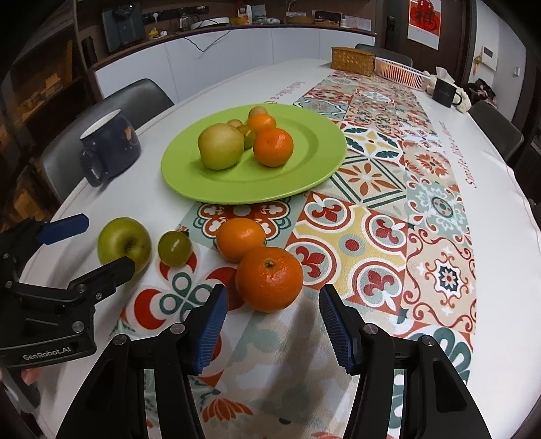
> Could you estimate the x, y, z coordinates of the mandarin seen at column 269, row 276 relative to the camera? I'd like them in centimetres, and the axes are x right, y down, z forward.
(-0.2, 2.4, 11.3)
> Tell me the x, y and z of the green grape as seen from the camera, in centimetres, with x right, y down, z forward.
(-7.3, 1.0, 14.0)
